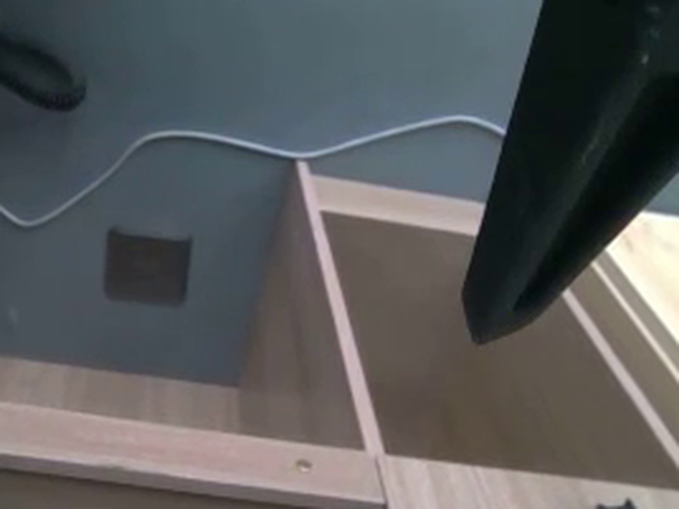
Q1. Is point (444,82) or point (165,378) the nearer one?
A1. Point (444,82).

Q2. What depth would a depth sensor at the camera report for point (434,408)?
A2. About 1.147 meters.

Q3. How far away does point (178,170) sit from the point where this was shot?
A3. About 1.065 meters.

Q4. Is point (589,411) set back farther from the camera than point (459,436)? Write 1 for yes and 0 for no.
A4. 0

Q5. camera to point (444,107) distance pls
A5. About 1.077 meters.

